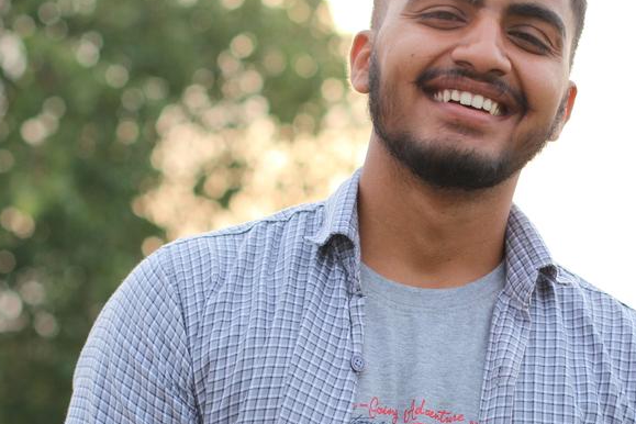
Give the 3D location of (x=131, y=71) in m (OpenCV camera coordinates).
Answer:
(-1.33, -1.00, 11.61)

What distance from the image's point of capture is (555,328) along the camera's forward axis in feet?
7.13

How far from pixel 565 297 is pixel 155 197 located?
10018mm

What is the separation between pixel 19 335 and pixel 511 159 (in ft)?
33.8

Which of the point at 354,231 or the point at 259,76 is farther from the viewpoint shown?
the point at 259,76

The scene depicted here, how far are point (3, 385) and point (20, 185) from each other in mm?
2009

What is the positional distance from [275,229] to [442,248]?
0.24 meters

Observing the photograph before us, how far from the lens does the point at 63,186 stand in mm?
10651

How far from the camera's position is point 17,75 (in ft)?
39.7

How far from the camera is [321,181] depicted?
489 inches

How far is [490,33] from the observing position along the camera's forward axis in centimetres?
212

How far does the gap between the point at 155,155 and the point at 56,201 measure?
1374mm

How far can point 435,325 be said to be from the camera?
6.95 feet

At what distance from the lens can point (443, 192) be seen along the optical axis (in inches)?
84.4

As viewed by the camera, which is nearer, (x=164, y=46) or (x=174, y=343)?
(x=174, y=343)

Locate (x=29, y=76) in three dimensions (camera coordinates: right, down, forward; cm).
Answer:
(-202, -95, 1144)

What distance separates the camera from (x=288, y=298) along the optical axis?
211 centimetres

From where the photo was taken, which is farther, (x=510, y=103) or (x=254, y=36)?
(x=254, y=36)

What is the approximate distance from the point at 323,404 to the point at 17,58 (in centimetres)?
1067

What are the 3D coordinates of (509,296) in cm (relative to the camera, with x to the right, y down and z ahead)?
(26, 11, 216)

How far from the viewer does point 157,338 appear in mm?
2041
